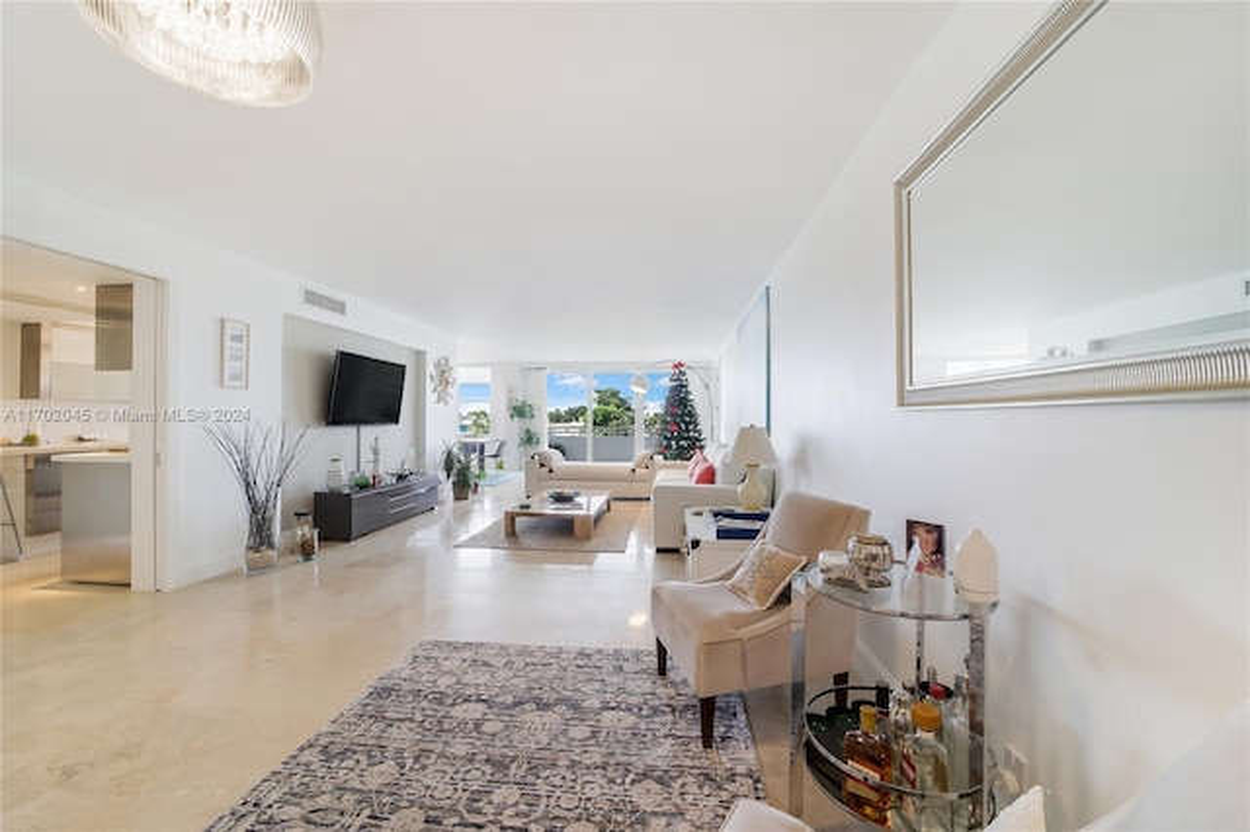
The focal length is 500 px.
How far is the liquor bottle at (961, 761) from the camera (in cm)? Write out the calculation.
Opposite edges: (955, 675), (972, 831)
Real size ≈ 40.2 cm
Size in the image = √((972 − 955)² + (831 − 675)²) = 157 px
Distance from the camera = focal length × real size / size in the image = 500 × 40.2 / 157 = 128.0 cm
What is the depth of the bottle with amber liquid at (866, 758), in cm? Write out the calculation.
Opposite edges: (868, 704), (866, 820)
Real size ≈ 30.2 cm
Size in the image = √((868 − 866)² + (820 − 704)²) = 116 px
Distance from the camera = focal length × real size / size in the image = 500 × 30.2 / 116 = 130.2 cm
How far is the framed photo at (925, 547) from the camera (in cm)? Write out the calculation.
Opposite edges: (925, 521), (925, 573)
Real size ≈ 17.2 cm
Size in the image = 573 − 521 = 52 px
Distance from the camera = focal length × real size / size in the image = 500 × 17.2 / 52 = 165.4 cm
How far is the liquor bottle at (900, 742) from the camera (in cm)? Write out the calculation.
Opposite edges: (899, 687), (902, 785)
Real size ≈ 26.0 cm
Size in the image = √((902 − 899)² + (785 − 687)²) = 98 px
Distance from the camera = focal length × real size / size in the image = 500 × 26.0 / 98 = 132.7 cm
